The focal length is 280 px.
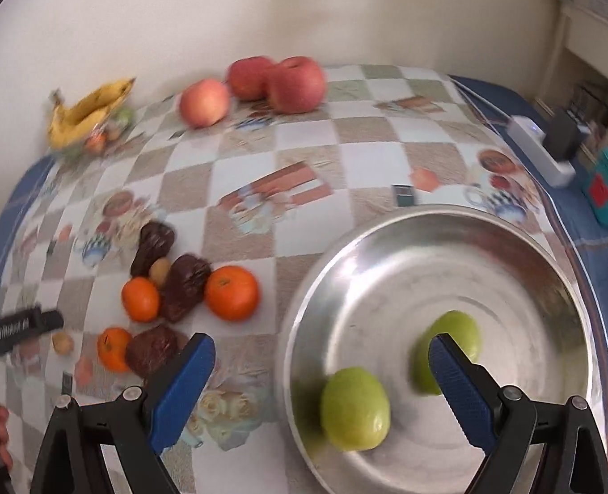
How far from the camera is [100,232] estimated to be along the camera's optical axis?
255 mm

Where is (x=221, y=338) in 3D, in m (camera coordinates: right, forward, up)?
(-0.061, 0.185, -0.066)

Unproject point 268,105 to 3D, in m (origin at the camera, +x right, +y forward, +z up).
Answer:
(-0.052, 0.351, 0.200)

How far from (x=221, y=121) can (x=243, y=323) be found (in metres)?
0.281

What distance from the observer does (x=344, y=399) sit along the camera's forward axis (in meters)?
0.126

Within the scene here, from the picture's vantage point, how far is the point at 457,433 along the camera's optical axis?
0.425 feet

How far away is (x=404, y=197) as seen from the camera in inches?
9.18

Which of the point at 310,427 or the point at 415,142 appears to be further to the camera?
the point at 415,142

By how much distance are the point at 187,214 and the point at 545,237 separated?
35.8 cm

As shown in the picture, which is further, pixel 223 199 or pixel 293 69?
pixel 293 69

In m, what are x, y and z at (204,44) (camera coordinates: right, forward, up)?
(-0.177, 0.360, 0.353)

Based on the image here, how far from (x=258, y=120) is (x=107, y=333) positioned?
0.294 metres

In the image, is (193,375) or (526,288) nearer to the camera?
(193,375)

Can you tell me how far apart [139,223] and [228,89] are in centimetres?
23.6

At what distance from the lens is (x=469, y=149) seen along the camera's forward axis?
0.830 feet

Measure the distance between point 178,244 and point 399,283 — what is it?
0.192 m

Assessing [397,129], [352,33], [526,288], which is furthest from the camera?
[352,33]

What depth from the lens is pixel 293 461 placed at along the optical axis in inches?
5.31

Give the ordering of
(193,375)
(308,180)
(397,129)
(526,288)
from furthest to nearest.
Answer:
(397,129) > (308,180) > (526,288) > (193,375)

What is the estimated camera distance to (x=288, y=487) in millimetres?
124

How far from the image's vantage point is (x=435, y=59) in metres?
0.378

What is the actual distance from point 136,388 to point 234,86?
38.7 cm

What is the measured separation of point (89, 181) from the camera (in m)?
0.314
